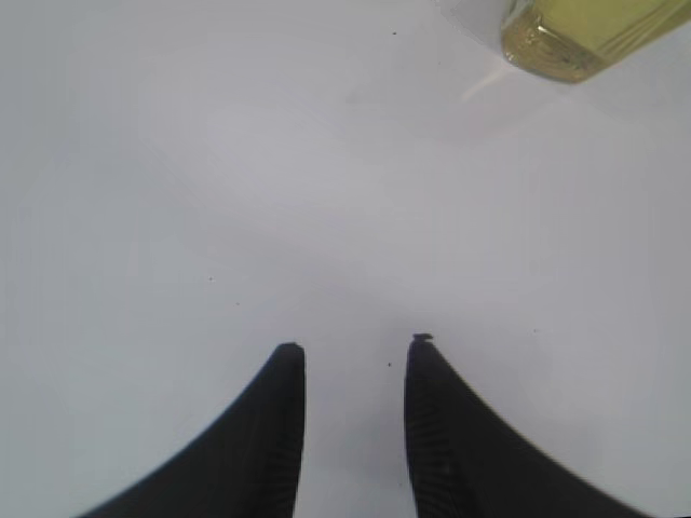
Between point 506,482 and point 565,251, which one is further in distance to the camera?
point 565,251

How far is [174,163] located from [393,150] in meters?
0.126

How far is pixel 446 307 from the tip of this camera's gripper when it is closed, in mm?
193

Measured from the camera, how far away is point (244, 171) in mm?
305

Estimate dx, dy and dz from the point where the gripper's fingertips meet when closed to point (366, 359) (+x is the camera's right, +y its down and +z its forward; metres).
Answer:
(0.010, 0.037, 0.186)

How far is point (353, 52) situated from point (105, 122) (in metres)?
0.147

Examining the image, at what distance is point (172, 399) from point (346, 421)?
101 mm

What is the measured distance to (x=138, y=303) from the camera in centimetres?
30.7

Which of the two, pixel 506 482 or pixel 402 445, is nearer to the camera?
pixel 506 482

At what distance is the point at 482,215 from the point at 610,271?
0.261ft

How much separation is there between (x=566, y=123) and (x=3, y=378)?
354 millimetres

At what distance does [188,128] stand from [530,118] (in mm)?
195

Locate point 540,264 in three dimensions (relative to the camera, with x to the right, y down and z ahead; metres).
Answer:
(0.111, 0.013, 0.305)

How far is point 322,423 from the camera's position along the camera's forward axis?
307 mm

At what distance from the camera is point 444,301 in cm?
30.6

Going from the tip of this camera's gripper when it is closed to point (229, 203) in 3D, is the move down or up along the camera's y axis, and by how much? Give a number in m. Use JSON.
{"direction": "up", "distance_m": 0.054}

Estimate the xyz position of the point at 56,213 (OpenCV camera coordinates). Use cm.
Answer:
(-16.5, -1.6, 30.6)

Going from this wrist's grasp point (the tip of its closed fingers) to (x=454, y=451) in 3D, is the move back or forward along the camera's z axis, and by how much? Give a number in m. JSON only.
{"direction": "back", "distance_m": 0.044}

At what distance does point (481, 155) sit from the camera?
30.4 cm

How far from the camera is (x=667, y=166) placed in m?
0.304

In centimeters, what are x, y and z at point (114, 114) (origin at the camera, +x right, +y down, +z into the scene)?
(-13.1, -7.2, 30.5)

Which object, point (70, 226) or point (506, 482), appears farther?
point (70, 226)

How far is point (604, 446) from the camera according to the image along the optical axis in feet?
1.007

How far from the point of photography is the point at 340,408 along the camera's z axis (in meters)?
0.307

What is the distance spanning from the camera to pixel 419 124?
11.97 inches
